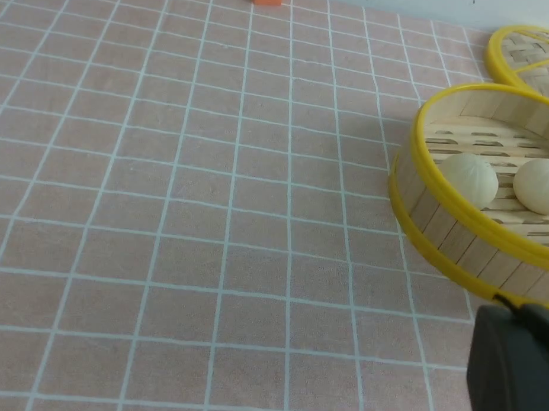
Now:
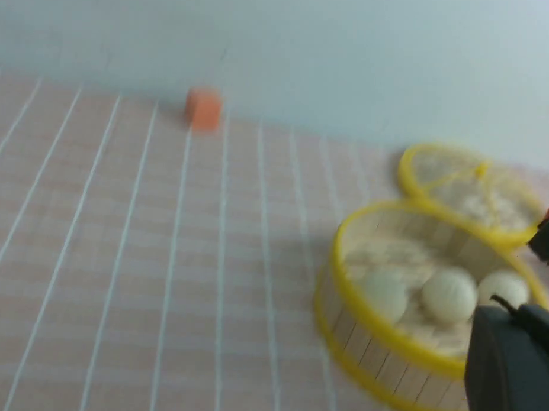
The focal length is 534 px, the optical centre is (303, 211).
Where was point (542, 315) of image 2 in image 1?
on the gripper
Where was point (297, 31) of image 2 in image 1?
out of view
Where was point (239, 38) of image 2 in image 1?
out of view
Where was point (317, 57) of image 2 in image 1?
out of view
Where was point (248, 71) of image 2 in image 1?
out of view
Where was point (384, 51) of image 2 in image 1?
out of view
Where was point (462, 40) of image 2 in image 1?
out of view
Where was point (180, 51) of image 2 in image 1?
out of view
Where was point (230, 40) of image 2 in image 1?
out of view
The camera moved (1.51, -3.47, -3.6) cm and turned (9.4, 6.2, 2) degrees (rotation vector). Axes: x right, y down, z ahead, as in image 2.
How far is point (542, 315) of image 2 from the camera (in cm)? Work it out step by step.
Same point in image 1: it moves with the camera, so can't triangulate
Depth by eye ≈ 10.9 cm
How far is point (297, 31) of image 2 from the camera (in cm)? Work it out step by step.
Same point in image 1: out of view, so can't triangulate
Depth by eye ≈ 70.6 cm
